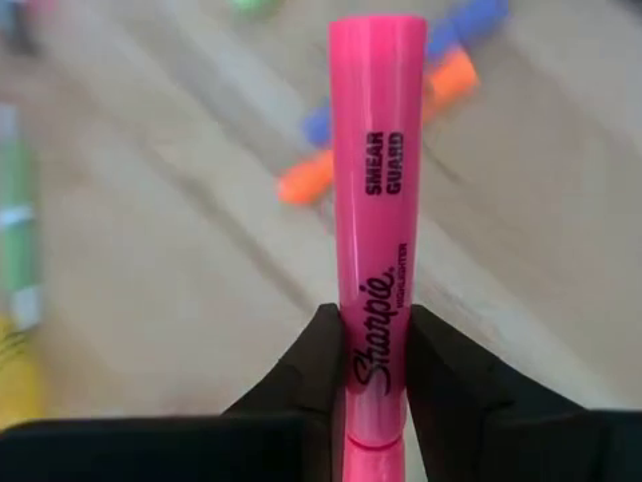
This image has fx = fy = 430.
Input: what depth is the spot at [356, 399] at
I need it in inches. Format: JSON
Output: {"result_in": 3.7}
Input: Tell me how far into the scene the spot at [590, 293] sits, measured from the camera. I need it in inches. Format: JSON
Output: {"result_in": 8.6}
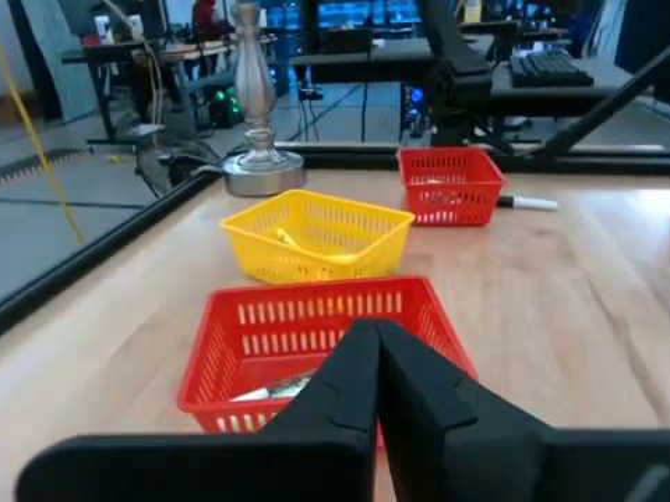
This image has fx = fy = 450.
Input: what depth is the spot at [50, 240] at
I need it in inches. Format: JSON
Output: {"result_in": 95.3}
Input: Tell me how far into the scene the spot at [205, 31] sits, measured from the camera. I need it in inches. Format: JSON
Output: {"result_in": 157.1}
